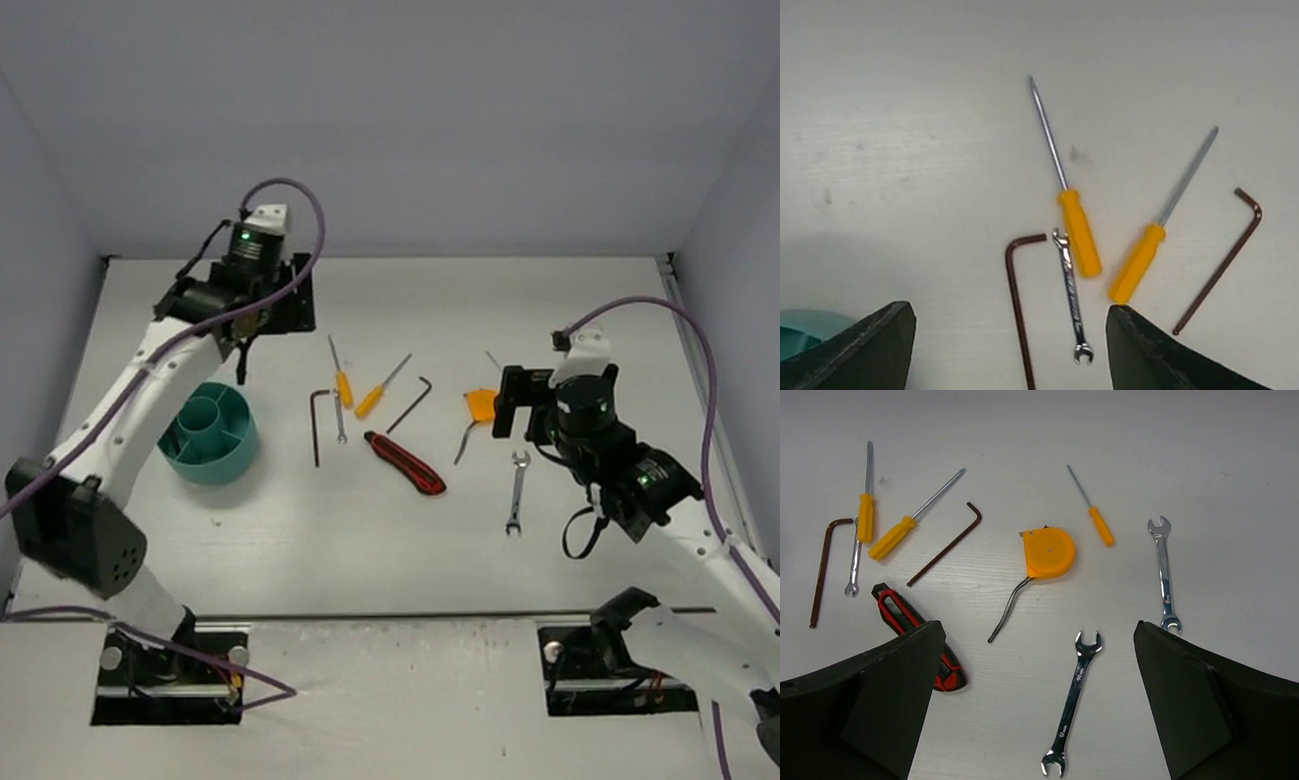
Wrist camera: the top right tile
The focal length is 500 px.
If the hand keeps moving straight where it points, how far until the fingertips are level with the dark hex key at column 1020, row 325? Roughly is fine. 12 centimeters
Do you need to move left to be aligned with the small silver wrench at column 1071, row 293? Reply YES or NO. NO
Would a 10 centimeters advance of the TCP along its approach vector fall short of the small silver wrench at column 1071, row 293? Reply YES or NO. YES
